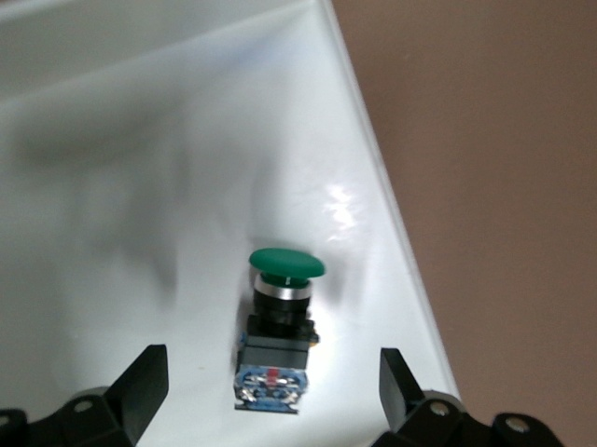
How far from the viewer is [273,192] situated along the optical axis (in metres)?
0.21

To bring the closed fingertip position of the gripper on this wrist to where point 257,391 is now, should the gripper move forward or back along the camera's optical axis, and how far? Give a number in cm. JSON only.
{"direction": "forward", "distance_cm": 3.9}

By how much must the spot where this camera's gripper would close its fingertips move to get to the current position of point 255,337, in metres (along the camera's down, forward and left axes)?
(0.001, 0.032, 0.014)

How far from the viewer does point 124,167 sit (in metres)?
0.20

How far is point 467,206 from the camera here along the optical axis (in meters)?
0.26

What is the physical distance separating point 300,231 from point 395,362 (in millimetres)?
102

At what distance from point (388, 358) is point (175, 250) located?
133 mm

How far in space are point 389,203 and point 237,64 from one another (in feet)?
0.40

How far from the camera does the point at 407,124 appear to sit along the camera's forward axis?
250mm

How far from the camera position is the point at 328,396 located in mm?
226

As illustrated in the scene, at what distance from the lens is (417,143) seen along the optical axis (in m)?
0.25

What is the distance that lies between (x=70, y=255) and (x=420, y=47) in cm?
26.0

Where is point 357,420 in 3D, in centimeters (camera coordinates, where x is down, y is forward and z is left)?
(12.5, 22.9, -3.6)

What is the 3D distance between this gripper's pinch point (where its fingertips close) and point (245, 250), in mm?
69

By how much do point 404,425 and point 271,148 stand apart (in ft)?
0.51

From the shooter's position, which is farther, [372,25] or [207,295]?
[372,25]

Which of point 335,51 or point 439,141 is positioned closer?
point 335,51

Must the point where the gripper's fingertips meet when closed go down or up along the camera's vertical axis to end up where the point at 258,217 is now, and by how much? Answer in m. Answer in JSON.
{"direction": "up", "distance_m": 0.064}

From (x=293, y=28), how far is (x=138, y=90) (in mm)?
95

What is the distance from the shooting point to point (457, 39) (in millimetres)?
250

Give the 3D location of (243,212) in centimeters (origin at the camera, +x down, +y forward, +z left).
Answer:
(-0.7, 21.1, 3.3)

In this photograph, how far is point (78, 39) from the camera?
0.637ft

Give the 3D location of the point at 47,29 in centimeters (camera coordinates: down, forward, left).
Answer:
(-10.5, 19.2, 13.6)

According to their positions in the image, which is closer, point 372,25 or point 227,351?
point 227,351

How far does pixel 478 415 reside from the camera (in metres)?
0.27
